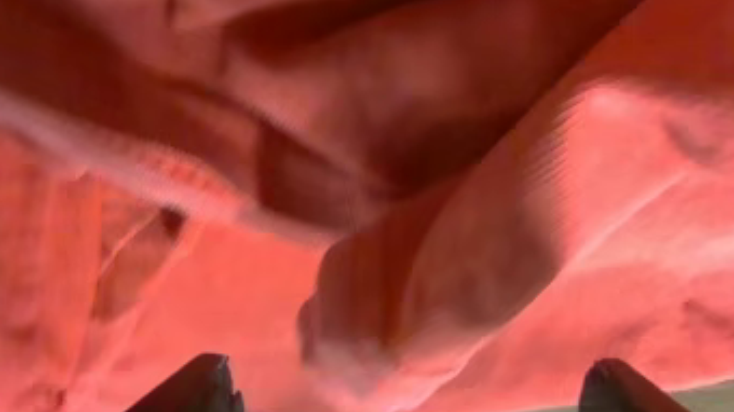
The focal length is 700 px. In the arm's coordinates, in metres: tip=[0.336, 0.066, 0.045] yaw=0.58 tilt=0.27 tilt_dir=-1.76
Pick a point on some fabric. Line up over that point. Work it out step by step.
Fabric: pixel (435, 74)
Going straight down, the gripper lands at: (427, 293)
Offset right in the picture ≈ -0.004 m
Offset up in the picture ≈ 0.027 m
Picture right, in the arm's axes = (cos(yaw), sin(yaw)) = (cos(0.58), sin(0.58)) = (0.836, 0.548)
Picture up, in the arm's axes = (-sin(yaw), cos(yaw)) = (-0.548, 0.836)
Move = offset right × picture right + offset up × picture up = -0.004 × (0.836, 0.548) + 0.027 × (-0.548, 0.836) = (-0.018, 0.020) m
Goal = tip + move = (0.336, 0.066) + (-0.018, 0.020) = (0.318, 0.086) m
Length of the move = √((-0.018)² + 0.020²) = 0.027 m
Lined up before the move (within 0.02 m)? 0.027 ≥ 0.02, so no
